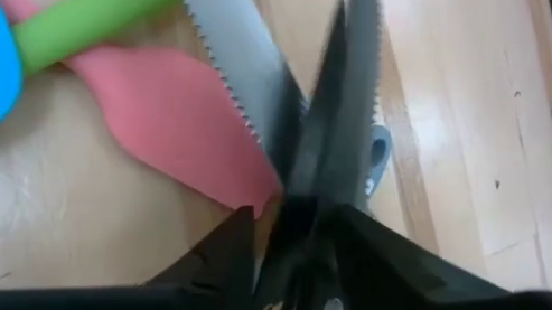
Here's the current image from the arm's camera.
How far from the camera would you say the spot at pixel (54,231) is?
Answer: 0.099 meters, roughly.
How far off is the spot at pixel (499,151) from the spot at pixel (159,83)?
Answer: Straight line: 0.164 meters.
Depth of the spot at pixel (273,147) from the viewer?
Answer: Estimated at 0.092 meters.
